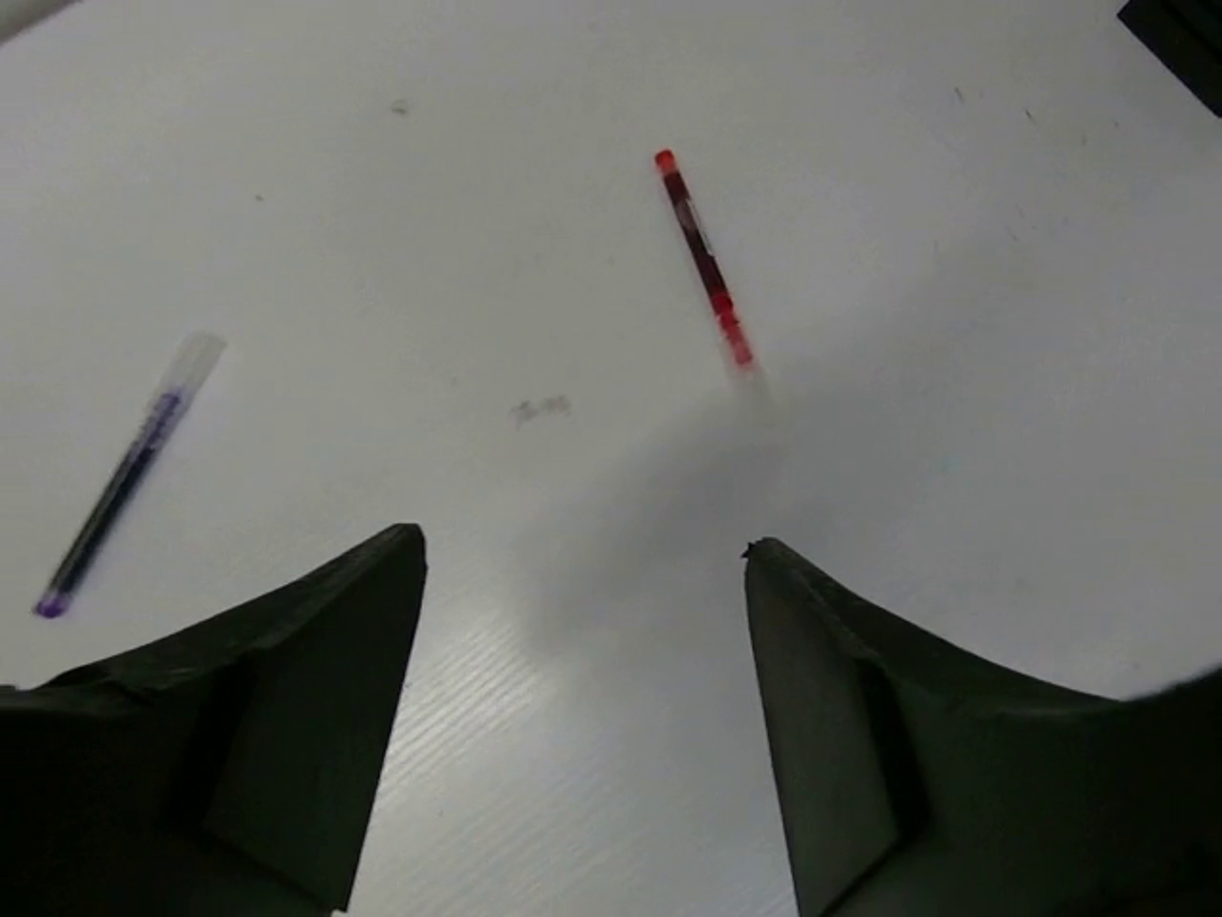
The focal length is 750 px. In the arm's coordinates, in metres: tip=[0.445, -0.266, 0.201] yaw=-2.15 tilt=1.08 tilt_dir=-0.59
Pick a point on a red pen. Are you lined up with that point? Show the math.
Red pen: at (701, 253)
Spot straight below the gripper: (588, 585)
Gap right in the picture ≈ 0.051 m
Gap up in the picture ≈ 0.155 m
Picture right, in the arm's axes = (cos(yaw), sin(yaw)) = (cos(-2.15), sin(-2.15)) = (-0.547, -0.837)
Picture up, in the arm's axes = (-sin(yaw), cos(yaw)) = (0.837, -0.547)
Move = gap right * picture right + gap up * picture up = 0.051 * (-0.547, -0.837) + 0.155 * (0.837, -0.547) = (0.102, -0.127) m
Goal = tip + move = (0.445, -0.266) + (0.102, -0.127) = (0.547, -0.393) m
Length of the move = sqrt(0.102^2 + (-0.127)^2) = 0.163 m
Lined up (within 0.02 m)? 0.163 >= 0.02, so no
